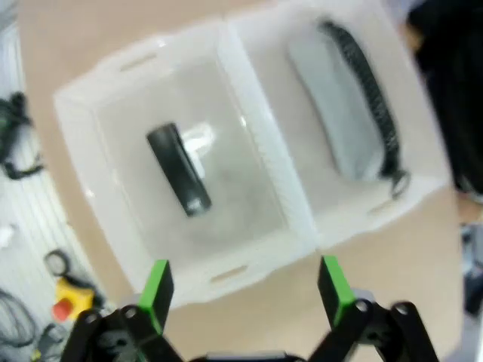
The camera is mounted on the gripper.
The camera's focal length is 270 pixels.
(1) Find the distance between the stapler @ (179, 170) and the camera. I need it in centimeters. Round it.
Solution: 30cm
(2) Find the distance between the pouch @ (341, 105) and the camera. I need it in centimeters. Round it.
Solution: 30cm
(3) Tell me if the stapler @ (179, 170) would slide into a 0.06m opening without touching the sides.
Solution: Yep
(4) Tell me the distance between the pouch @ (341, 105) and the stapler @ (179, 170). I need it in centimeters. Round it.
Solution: 20cm
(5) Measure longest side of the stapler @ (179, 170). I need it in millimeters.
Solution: 112mm
